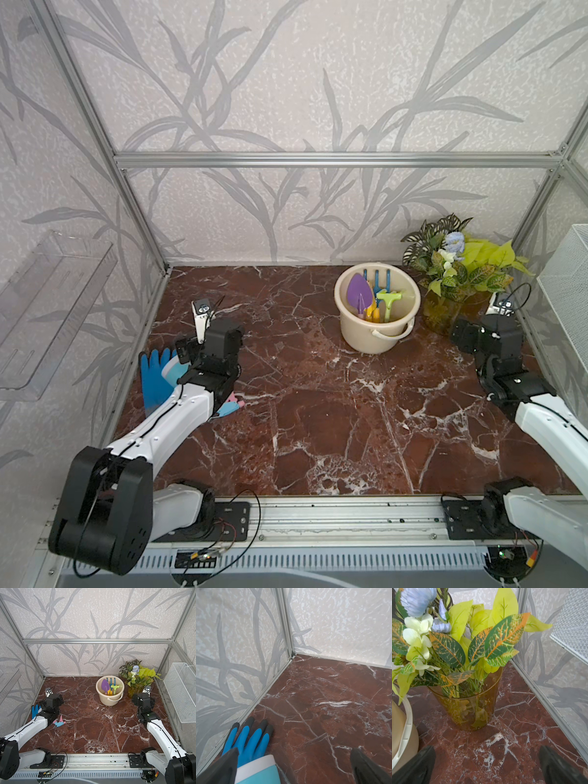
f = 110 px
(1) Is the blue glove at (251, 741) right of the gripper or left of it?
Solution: left
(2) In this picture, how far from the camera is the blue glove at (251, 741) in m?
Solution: 0.261 metres
